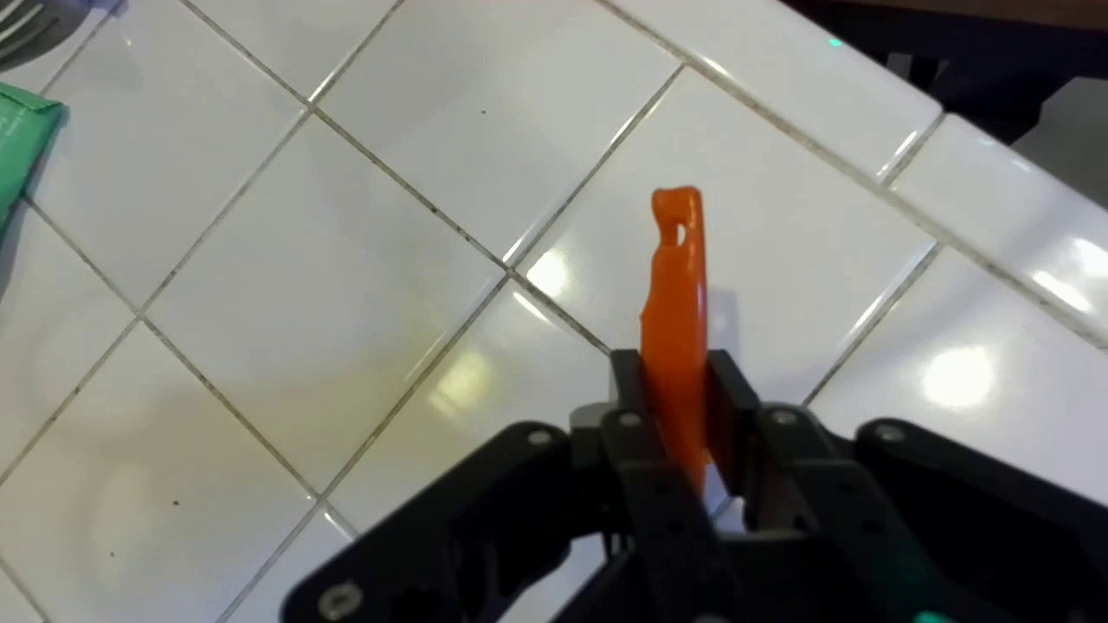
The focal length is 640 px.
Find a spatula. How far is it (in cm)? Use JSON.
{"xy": [674, 320], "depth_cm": 15.5}
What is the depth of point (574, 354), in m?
0.234
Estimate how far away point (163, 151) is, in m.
0.276
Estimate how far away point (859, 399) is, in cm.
21.5
